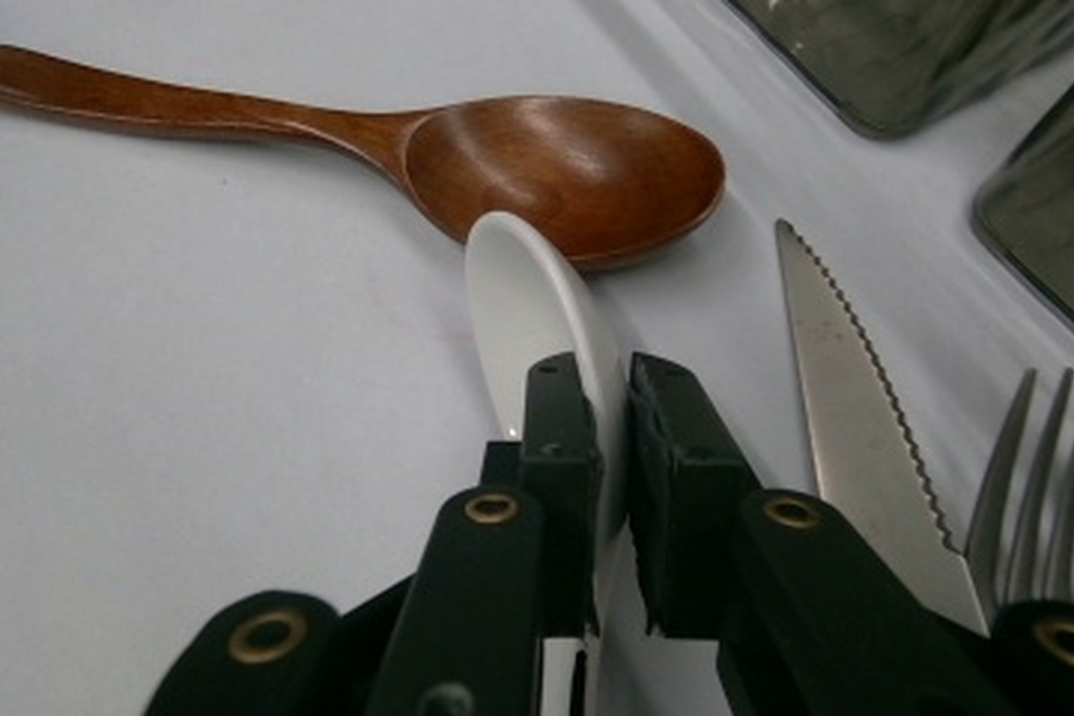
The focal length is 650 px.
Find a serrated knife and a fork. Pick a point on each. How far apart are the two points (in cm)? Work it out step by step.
Serrated knife: pixel (839, 389), depth ≈ 11.9 cm
Fork: pixel (1072, 463), depth ≈ 11.2 cm
Gap in the image plane ≈ 3.9 cm
Depth gap = 11.9 - 11.2 = 0.7 cm
Straight-line distance = √(gap in the image plane² + depth gap²) = √(3.9² + 0.7²) = 4.0 cm
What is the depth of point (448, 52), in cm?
16.0
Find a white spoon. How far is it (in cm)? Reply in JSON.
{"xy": [526, 305], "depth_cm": 10.0}
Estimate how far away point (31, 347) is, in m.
0.133
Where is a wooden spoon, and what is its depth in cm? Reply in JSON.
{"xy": [550, 156], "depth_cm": 12.3}
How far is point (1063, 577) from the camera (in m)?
0.104
